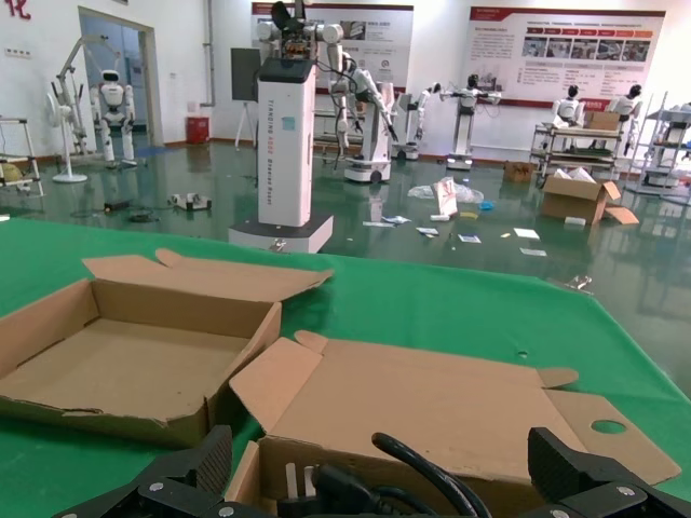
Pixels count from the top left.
So which is further, the surface at (579, 409) or the surface at (551, 116)?
the surface at (551, 116)
Which of these is closer to the viewer: the surface at (550, 368) or the surface at (173, 189)?
the surface at (550, 368)
Between the surface at (622, 183) and the surface at (122, 324), which is nearer the lens?
the surface at (122, 324)
What's the range from the camera to the surface at (449, 25)? Report lengths in centimeters.
601 cm
The surface at (551, 116) to the surface at (622, 183), how far? Report lengths in centimeters.
139 cm
